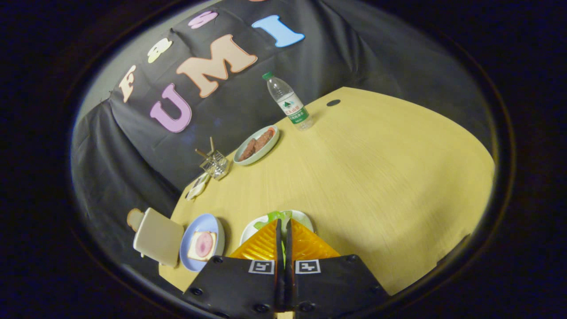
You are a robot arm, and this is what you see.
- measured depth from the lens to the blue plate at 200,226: 35.1 centimetres
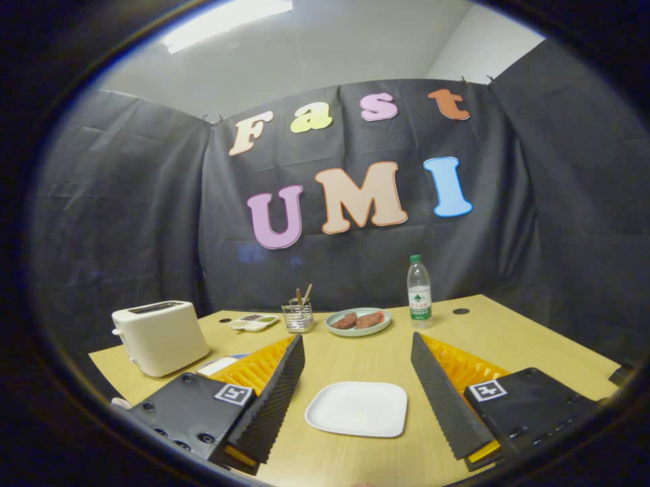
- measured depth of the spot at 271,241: 109.1 centimetres
